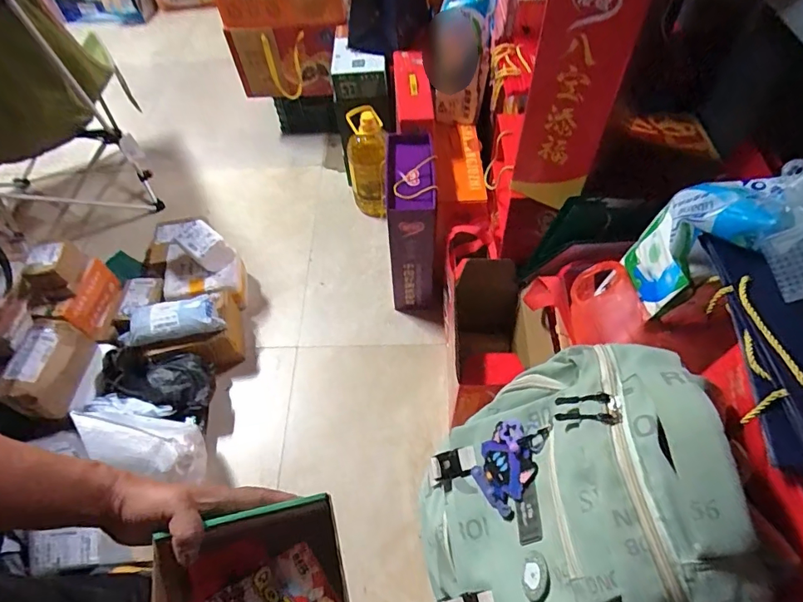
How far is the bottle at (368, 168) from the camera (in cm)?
153.2
